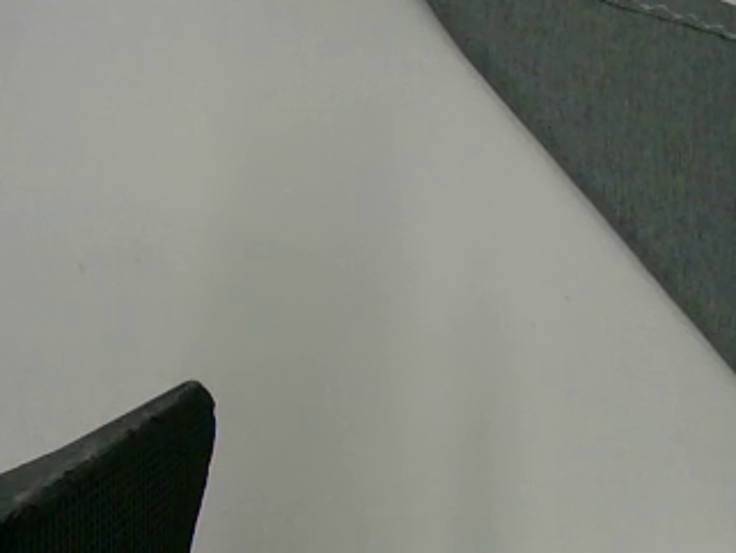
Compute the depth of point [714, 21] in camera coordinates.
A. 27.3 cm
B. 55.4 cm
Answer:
B
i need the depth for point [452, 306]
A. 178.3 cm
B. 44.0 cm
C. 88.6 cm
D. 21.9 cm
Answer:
B
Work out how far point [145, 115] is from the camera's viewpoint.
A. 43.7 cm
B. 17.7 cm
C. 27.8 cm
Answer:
A
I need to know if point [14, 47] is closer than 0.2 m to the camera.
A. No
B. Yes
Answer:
A
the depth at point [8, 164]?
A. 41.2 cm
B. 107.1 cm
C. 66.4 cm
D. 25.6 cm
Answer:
A
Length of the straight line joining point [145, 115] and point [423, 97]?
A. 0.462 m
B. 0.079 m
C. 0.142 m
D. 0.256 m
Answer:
C
